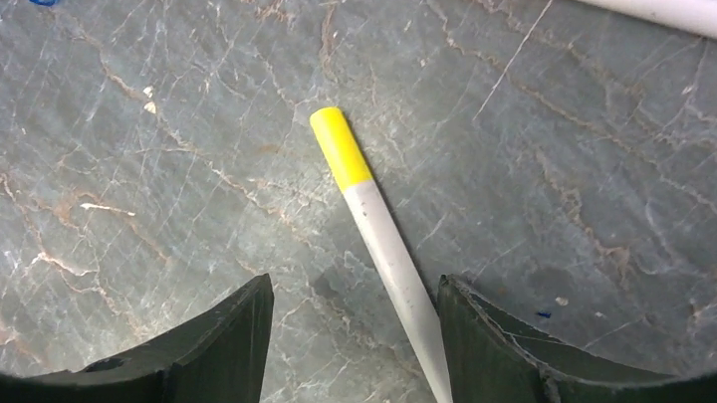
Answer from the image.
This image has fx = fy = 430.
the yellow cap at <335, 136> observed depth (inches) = 6
